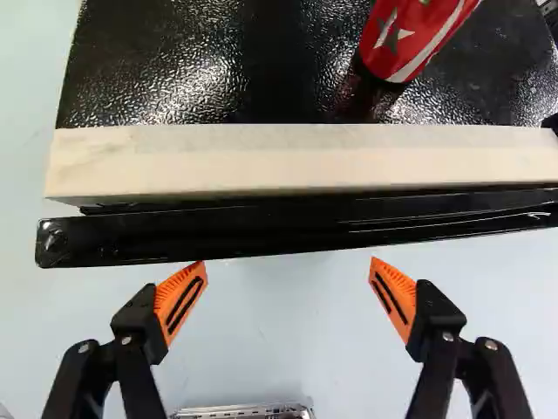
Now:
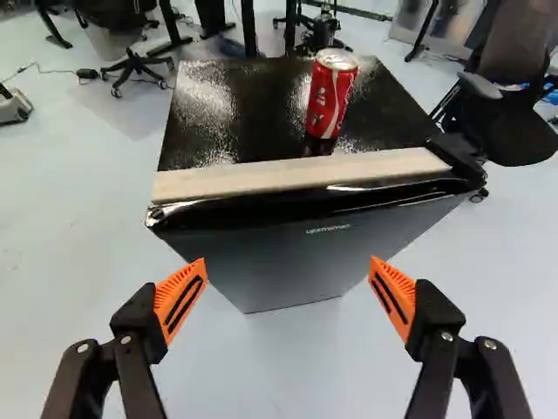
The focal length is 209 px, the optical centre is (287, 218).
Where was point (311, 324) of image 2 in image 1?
[301, 268]
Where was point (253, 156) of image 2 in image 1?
[249, 109]
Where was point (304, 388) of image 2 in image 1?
[287, 321]
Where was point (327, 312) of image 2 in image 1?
[318, 260]
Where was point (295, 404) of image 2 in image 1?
[277, 333]
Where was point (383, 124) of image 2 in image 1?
[495, 64]
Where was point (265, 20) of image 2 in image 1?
out of view
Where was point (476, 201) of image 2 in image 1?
hidden
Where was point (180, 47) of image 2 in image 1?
out of view
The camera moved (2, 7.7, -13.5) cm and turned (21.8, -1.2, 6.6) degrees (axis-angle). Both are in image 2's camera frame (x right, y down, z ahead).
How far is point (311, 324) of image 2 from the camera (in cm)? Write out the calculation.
In image 1: (301, 268)
Lens distortion: small
Corrected for the turn = (301, 268) rotated by (-21.8, 1.2, -6.6) degrees = (320, 363)
Parallax in y = 363 − 324 = 39 px
Pixels from centre = 363 − 218 = 145 px
Depth = (focal length × move down − pixels from centre × move ahead) ÷ parallax = (209 × 7.7 − 145 × (-13.5)) ÷ 39 = (1609.3 − (-1957.5)) ÷ 39 = 3566.8 ÷ 39 = 91.5 cm
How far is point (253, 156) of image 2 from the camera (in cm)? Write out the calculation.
In image 1: (249, 109)
Lens distortion: small
Corrected for the turn = (249, 109) rotated by (-21.8, 1.2, -6.6) degrees = (251, 201)
Parallax in y = 201 − 156 = 45 px
Pixels from centre = 201 − 218 = -17 px
Depth = (focal length × move down − pixels from centre × move ahead) ÷ parallax = (209 × 7.7 − (-17) × (-13.5)) ÷ 45 = (1609.3 − 229.5) ÷ 45 = 1379.8 ÷ 45 = 30.7 cm
